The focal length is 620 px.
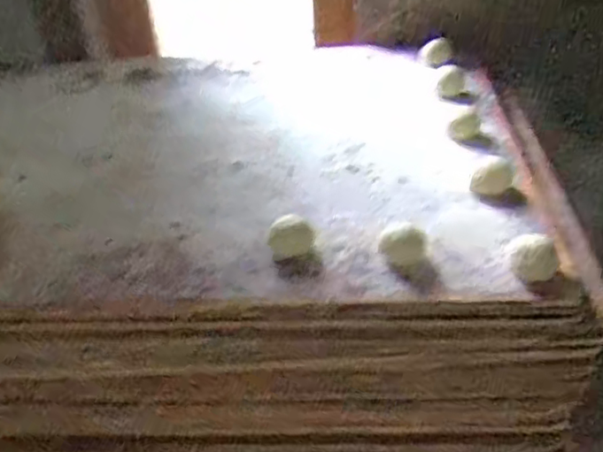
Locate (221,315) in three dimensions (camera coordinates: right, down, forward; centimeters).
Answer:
(-5.4, 6.1, 41.8)

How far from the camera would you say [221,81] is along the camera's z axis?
72.2 cm

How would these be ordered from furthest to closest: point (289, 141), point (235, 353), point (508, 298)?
point (289, 141)
point (235, 353)
point (508, 298)

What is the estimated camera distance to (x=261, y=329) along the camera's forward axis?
423mm

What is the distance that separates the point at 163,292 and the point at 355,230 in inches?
5.78

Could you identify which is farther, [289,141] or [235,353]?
[289,141]

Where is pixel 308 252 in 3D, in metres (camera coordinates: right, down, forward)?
(0.005, 0.019, 0.434)

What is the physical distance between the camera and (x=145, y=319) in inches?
16.81

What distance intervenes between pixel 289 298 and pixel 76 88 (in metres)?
0.46

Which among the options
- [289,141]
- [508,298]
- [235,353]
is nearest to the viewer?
[508,298]

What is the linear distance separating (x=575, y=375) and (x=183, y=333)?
278 millimetres

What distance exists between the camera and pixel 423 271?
42.0 cm

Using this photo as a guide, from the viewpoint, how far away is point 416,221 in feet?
1.50

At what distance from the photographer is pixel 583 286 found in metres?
0.42

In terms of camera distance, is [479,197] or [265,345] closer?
[265,345]

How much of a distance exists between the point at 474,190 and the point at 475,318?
0.12 m

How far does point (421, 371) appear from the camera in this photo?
1.452 ft

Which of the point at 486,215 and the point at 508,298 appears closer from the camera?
the point at 508,298

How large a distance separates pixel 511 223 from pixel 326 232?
0.444 feet

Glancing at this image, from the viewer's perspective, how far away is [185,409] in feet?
1.57

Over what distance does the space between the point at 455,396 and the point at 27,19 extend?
61.8 cm

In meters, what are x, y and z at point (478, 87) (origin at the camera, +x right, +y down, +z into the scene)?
(0.177, -0.139, 0.624)

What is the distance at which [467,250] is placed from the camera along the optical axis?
1.435ft
